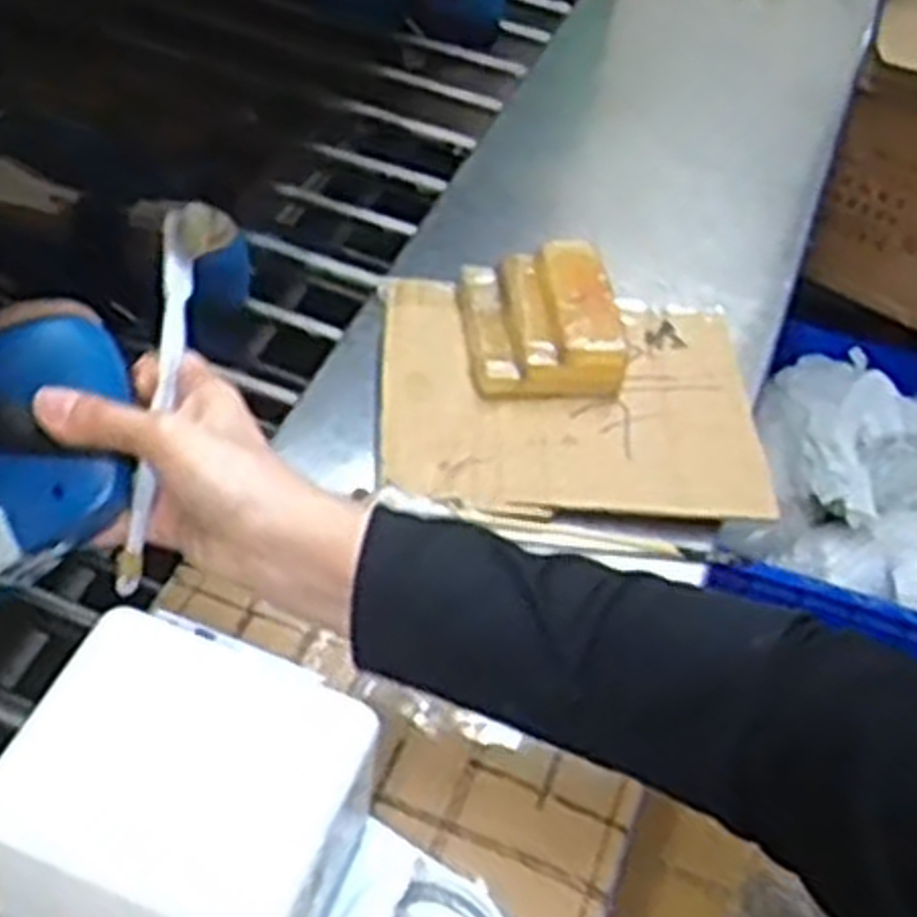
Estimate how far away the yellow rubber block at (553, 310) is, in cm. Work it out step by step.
Endpoints: (462, 319), (623, 319)
Actual size ≈ 9.2 cm
Size in the image = 623 - 462 = 161 px
Focal length ≈ 1300 px
Distance = focal length · actual size / size in the image = 1300 · 9.2 / 161 = 74.3 cm
